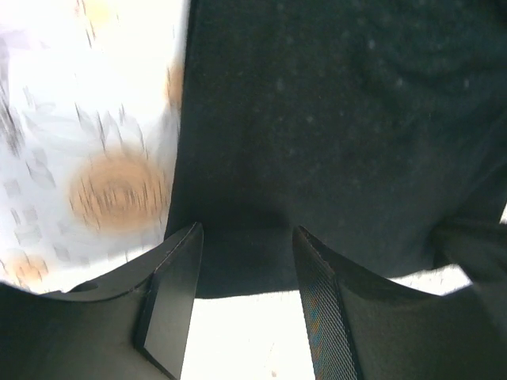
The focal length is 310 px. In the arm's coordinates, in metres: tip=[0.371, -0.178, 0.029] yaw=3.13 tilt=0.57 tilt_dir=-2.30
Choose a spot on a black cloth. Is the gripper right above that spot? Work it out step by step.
Black cloth: pixel (345, 119)
Where the gripper would land: (240, 225)
Error right in the image ≈ 0.054 m
Error up in the image ≈ 0.049 m
Image right, in the arm's axes = (cos(yaw), sin(yaw)) = (cos(3.13), sin(3.13)) = (-1.000, 0.012)
Image up, in the arm's axes = (-sin(yaw), cos(yaw)) = (-0.012, -1.000)
Move = error right * image right + error up * image up = 0.054 * (-1.000, 0.012) + 0.049 * (-0.012, -1.000) = (-0.055, -0.048) m
Target = tip + move = (0.371, -0.178) + (-0.055, -0.048) = (0.316, -0.226) m
Distance to move = sqrt((-0.055)^2 + (-0.048)^2) = 0.073 m
Lined up (within 0.02 m)? 0.073 >= 0.02, so no
